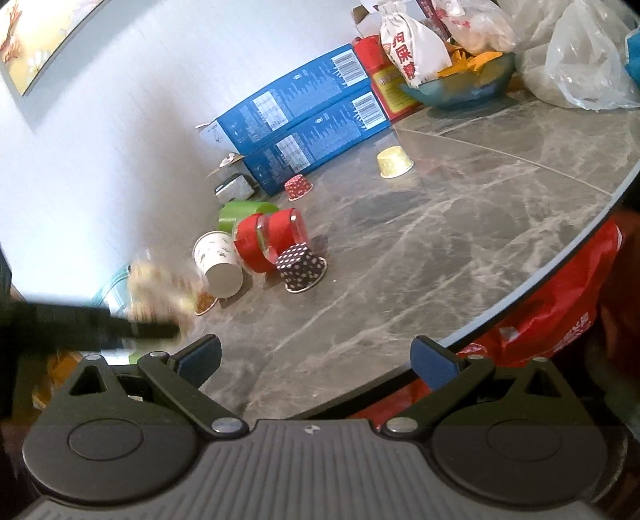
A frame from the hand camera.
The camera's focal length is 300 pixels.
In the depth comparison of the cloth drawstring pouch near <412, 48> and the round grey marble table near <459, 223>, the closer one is the round grey marble table.
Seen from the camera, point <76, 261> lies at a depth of 32.4 inches.
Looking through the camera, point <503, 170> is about 10.0 inches away.
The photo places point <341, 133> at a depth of 22.4 inches.
